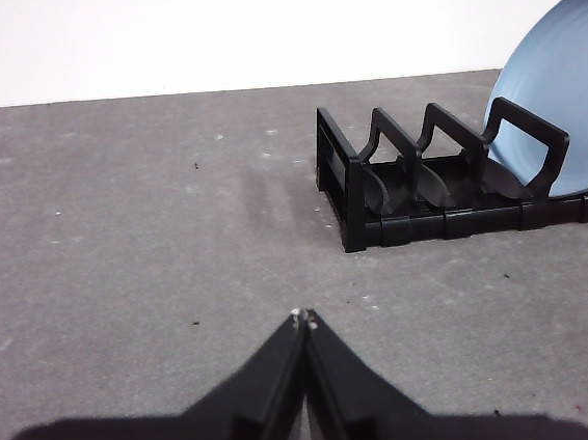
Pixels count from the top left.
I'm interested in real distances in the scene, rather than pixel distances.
Straight-line distance, the spot at (54, 146) to the spot at (17, 248): 22.5 centimetres.
Weighing the spot at (54, 146) against the spot at (89, 263) for camera distance, the nearer is the spot at (89, 263).
Measured in 3D, the distance from the spot at (240, 169) to the spot at (89, 263) is 19.1 centimetres.
Out of the spot at (17, 248) and the spot at (240, 169), closest to the camera is the spot at (17, 248).
